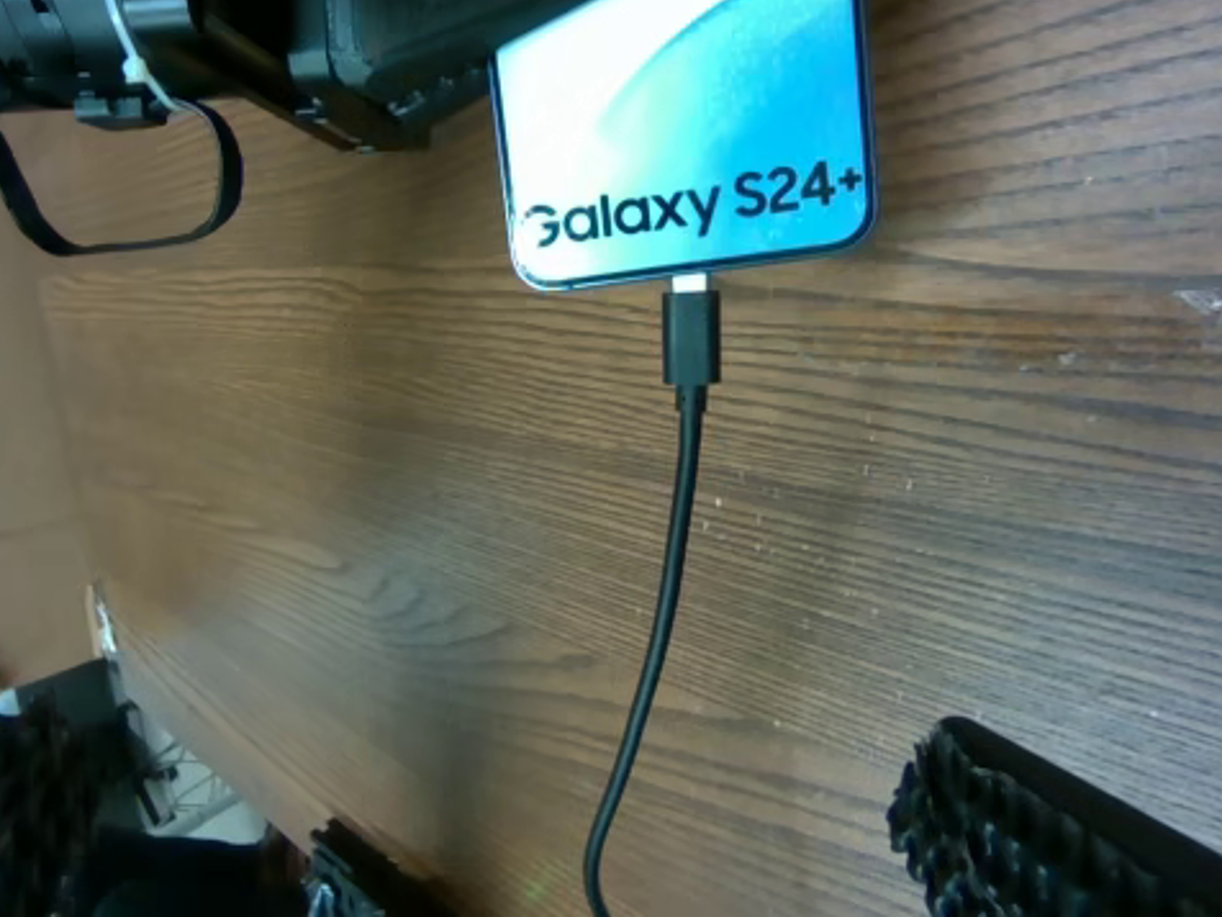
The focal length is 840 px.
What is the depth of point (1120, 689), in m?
0.212
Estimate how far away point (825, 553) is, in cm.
26.2
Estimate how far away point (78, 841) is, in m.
0.089
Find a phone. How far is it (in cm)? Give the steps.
Location: (684, 111)
Opposite edges: (501, 151), (868, 107)
Size in pixels = sqrt((868 - 501)**2 + (151 - 107)**2) = 370 px
Actual size ~ 7.4 cm
Distance = focal length * actual size / size in pixels = 840 * 7.4 / 370 = 16.8 cm
